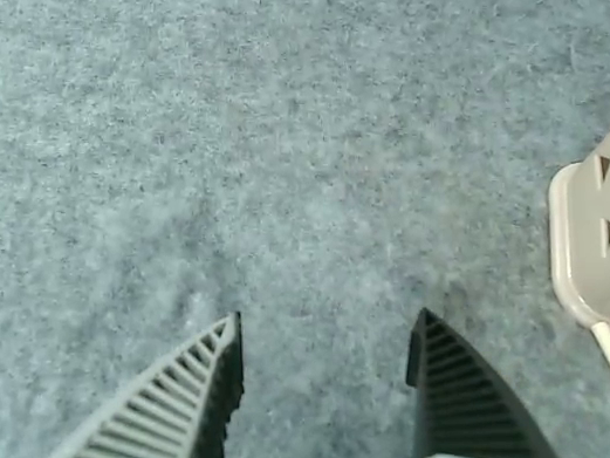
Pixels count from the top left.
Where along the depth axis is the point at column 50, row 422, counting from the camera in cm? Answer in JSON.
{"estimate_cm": 16.0}
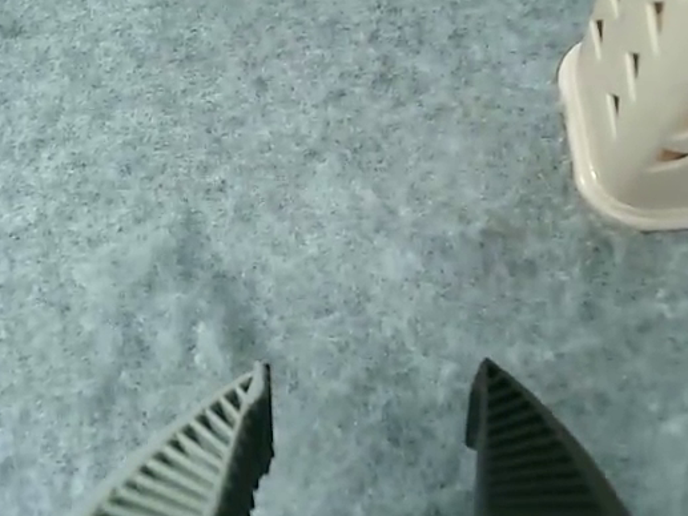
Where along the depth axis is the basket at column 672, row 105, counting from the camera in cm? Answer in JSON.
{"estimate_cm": 13.7}
